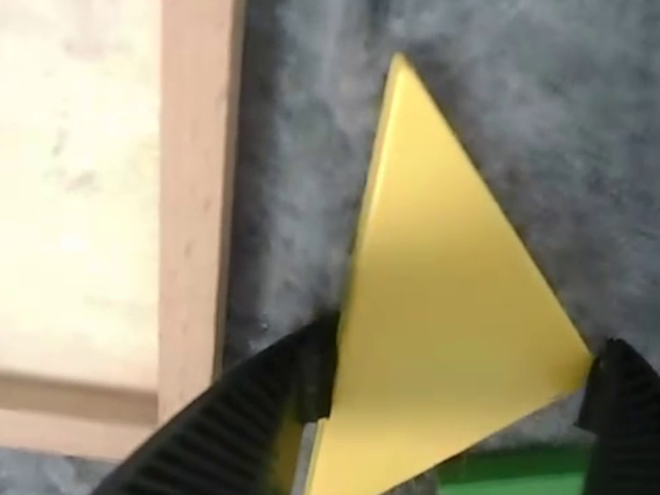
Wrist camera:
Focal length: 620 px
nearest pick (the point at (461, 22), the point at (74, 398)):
point at (461, 22)
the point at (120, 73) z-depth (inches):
4
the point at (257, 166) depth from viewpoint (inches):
4
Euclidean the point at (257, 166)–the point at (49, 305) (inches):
2
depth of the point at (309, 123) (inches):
4
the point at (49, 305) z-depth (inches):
5
